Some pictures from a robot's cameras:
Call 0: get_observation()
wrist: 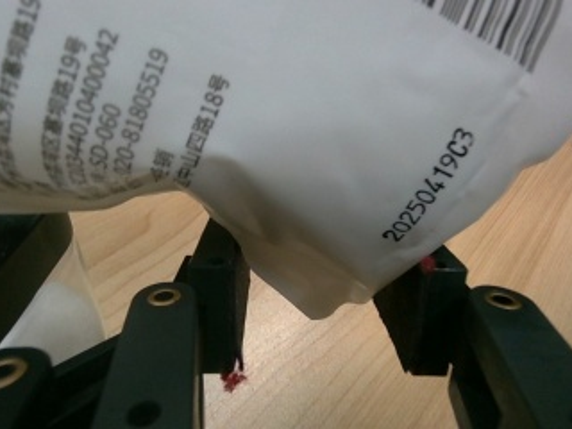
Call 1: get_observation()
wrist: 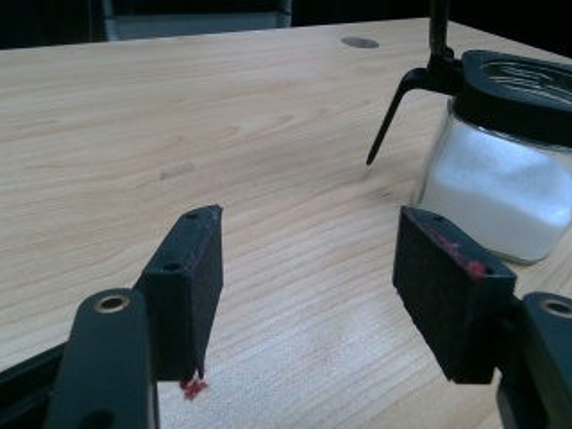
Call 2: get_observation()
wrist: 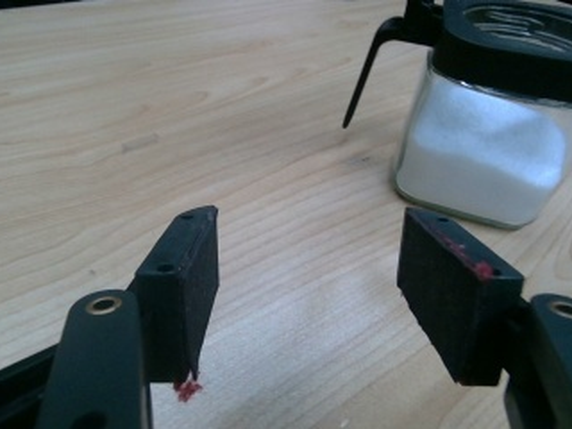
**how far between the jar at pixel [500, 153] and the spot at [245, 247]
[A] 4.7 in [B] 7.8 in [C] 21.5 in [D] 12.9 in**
[A]

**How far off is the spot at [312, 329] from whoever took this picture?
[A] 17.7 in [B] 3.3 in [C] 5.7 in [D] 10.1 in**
[C]

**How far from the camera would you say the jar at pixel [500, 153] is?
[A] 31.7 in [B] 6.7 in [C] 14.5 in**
[B]

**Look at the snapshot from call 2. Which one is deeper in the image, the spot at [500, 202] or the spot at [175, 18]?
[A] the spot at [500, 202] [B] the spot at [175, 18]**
[B]

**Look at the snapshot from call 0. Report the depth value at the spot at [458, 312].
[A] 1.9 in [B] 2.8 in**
[B]

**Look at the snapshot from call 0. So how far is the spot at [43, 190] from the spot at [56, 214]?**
0.5 in

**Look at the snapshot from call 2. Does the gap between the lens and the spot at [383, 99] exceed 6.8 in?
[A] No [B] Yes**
[B]

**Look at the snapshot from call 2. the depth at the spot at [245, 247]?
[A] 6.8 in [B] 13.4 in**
[A]

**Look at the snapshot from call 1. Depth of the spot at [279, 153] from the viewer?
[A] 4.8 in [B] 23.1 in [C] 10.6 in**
[C]

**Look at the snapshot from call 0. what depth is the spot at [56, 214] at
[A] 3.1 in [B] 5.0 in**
[A]

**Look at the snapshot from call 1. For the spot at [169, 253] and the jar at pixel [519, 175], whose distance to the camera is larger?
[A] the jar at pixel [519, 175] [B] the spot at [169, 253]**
[A]

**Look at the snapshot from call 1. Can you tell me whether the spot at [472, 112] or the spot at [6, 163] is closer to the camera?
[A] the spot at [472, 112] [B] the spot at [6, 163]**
[A]

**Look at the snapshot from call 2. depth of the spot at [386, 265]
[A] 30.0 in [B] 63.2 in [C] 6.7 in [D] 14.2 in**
[C]

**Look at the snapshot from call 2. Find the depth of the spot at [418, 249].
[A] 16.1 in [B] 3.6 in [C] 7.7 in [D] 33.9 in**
[B]

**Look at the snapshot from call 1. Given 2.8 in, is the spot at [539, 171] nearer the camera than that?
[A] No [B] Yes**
[A]

